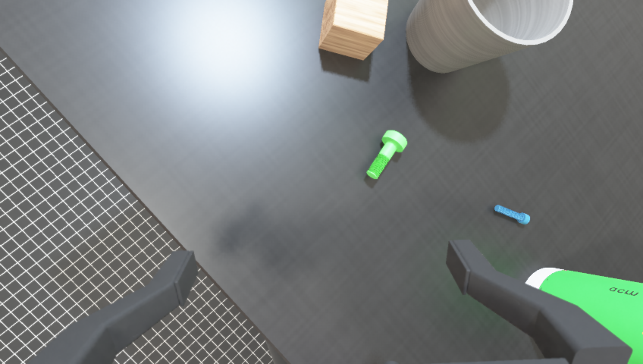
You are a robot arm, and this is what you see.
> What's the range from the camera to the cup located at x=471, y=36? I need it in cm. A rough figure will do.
24
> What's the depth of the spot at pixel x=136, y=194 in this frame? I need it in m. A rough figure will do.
0.24
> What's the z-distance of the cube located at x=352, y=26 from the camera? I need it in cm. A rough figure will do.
25
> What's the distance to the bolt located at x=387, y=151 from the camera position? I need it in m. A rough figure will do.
0.28
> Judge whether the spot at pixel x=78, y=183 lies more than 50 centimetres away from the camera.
yes
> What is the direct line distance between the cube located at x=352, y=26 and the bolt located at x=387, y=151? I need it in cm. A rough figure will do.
9
